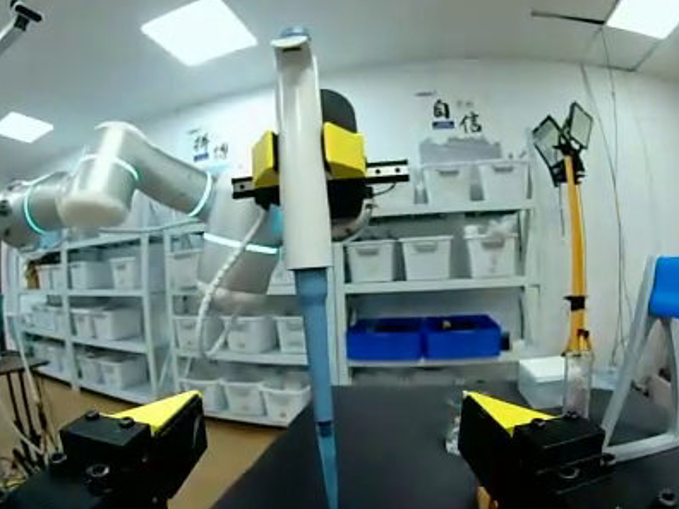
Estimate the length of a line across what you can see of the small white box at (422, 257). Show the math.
True span ≈ 25.4 cm
Edges: (403, 257), (450, 257)
Span in the image = 450 - 403 = 47 px
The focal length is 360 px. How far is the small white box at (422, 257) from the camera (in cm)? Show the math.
Depth = focal length × true span / span in the image = 360 × 25.4 / 47 = 194.6 cm
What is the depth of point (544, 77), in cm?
218.1
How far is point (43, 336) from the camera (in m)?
3.021
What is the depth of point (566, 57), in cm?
205.9
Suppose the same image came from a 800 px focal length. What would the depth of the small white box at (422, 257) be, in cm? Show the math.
Depth = focal length × true span / span in the image = 800 × 25.4 / 47 = 432.3 cm
